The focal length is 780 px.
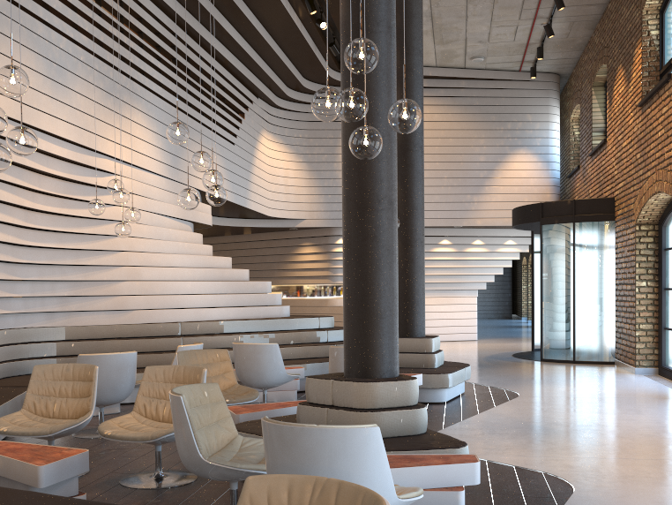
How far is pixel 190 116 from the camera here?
39.6 ft

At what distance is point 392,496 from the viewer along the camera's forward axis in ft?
10.3

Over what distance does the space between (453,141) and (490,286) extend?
17.4m

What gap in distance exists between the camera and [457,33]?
15.2 meters

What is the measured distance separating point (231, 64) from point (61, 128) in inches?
245

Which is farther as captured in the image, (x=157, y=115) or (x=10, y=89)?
(x=157, y=115)

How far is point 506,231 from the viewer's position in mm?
18713

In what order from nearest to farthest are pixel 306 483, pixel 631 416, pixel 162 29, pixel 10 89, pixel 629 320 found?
1. pixel 306 483
2. pixel 10 89
3. pixel 631 416
4. pixel 162 29
5. pixel 629 320

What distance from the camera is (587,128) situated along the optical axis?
15.8m

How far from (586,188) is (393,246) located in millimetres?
11923

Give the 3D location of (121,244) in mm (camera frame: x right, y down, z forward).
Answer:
(-2612, -98, 9450)

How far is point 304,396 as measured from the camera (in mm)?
9406

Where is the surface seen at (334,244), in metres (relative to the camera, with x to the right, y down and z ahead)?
(-0.03, -0.18, 18.08)

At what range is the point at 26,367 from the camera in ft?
28.3

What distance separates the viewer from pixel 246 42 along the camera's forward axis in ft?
44.8

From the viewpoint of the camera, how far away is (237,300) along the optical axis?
10.8 metres

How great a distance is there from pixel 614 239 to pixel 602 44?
370 cm

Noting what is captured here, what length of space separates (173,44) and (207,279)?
3.51 m

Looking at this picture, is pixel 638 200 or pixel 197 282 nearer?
pixel 197 282

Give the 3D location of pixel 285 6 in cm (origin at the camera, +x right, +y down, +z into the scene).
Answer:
(-80, -386, 1259)

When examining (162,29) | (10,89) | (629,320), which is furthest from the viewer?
(629,320)

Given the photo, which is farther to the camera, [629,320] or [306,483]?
[629,320]

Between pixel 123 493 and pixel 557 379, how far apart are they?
7540 millimetres
